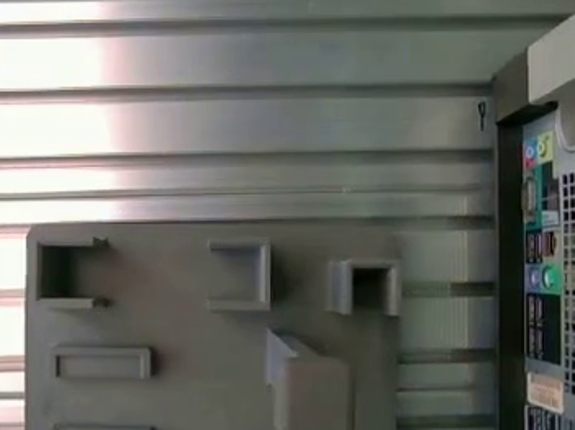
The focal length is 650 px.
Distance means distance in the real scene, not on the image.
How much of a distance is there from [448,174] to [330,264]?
9.1 centimetres

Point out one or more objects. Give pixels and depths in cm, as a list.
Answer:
- desk (184, 46): 39.5 cm

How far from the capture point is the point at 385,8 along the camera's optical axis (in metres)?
0.411

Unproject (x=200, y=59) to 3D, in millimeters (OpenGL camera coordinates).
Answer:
(-52, 92, -395)

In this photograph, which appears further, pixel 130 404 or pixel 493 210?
pixel 493 210

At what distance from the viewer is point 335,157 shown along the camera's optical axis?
0.400 metres

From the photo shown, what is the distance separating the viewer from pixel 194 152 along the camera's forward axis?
1.279 ft

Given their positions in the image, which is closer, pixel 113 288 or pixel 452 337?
pixel 113 288

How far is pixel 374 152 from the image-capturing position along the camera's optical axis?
0.403 m

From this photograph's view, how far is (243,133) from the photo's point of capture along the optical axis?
0.394m

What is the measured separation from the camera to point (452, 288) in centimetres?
40.0

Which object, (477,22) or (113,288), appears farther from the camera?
(477,22)

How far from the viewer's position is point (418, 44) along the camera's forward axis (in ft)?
1.347

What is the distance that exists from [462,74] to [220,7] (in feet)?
0.493

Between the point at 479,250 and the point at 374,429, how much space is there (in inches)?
4.86

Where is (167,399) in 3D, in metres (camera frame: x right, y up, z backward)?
(-0.070, -0.108, -0.367)

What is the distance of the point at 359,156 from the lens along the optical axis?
1.317 ft

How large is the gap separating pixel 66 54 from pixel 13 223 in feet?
0.347
